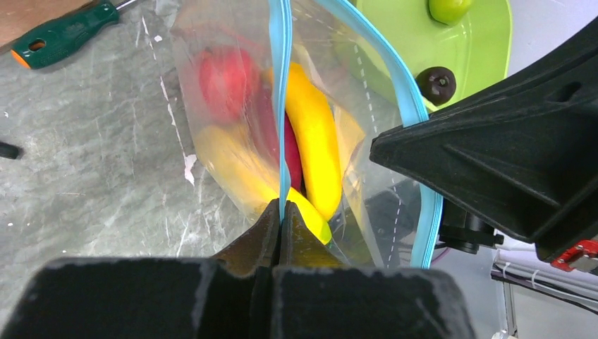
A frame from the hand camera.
can see the brown round fruit: Yes
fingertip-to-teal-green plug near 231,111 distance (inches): Not in view
